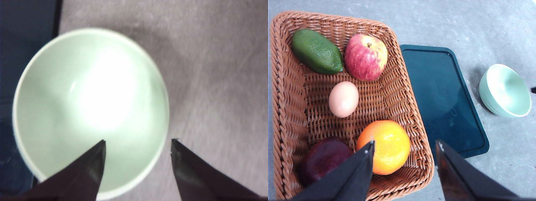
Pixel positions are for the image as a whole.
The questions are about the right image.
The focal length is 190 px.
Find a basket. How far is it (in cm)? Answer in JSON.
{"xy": [406, 126], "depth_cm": 31.8}
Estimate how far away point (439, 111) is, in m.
0.411
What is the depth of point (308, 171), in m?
0.220
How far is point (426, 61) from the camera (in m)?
0.457
